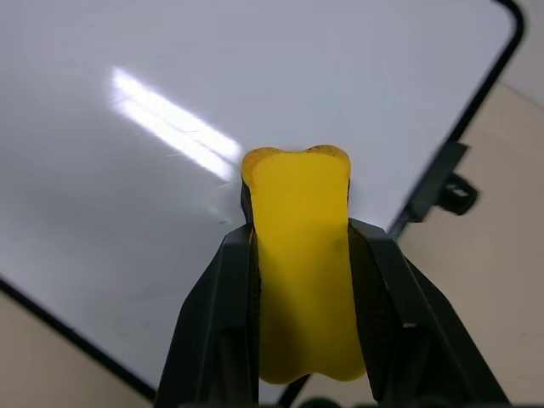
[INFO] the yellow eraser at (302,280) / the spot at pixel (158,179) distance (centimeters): 7
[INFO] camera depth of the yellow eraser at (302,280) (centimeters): 9
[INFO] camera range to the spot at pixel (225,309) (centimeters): 6
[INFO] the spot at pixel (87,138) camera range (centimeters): 12
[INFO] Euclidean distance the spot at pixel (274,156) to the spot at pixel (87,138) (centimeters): 7
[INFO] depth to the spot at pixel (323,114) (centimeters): 13
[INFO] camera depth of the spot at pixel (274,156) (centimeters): 10
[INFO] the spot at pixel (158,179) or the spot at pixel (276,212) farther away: spot at pixel (158,179)
